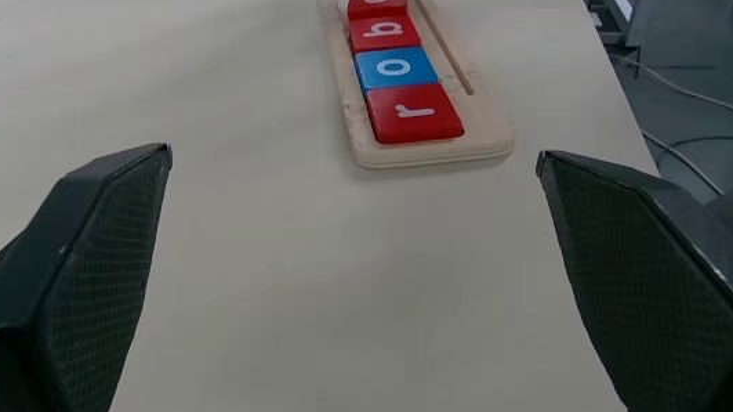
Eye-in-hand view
Please state how far the red tile at column 418, row 114 has to travel left/right, up/down and forward/back, in directions relative to the camera, to get to the blue block at column 401, row 67. A rough figure will do.
Left by 3 mm / up by 24 mm / forward by 31 mm.
Is the red tile at column 418, row 114 more than 20 mm wide from edge to edge?
Yes.
